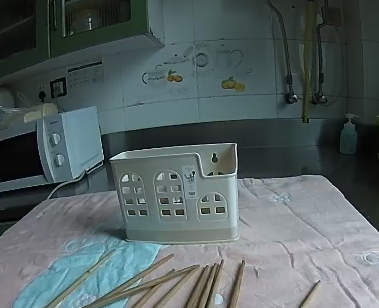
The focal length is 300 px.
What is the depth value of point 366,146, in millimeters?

1039 mm

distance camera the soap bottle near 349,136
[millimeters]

1056 mm

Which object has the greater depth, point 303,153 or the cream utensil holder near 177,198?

point 303,153

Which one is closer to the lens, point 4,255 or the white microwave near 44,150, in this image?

point 4,255

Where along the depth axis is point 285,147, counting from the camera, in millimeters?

1245 mm

